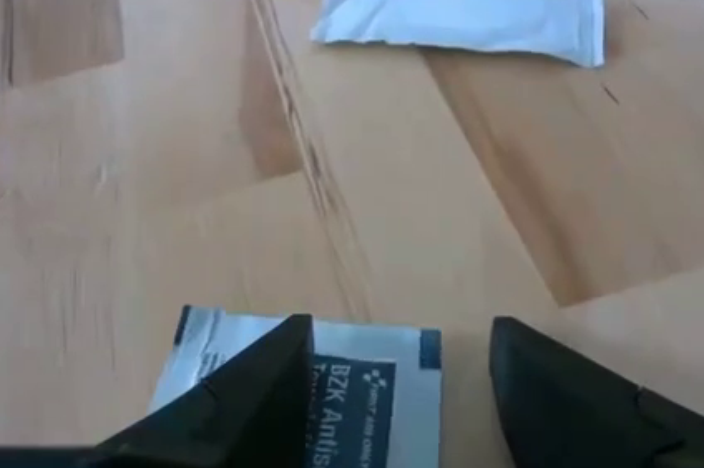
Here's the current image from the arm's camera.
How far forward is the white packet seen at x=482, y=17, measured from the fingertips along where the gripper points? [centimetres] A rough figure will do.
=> The remaining forward travel before the fingers are even with the white packet seen at x=482, y=17 is 11 centimetres.
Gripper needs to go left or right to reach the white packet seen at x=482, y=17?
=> With respect to the fingers, the white packet seen at x=482, y=17 is located on the right.
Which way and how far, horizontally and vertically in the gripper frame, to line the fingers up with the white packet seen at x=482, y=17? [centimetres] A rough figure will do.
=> To line the gripper up with the white packet seen at x=482, y=17 in its own frame, it should move 3 centimetres right and 7 centimetres up.
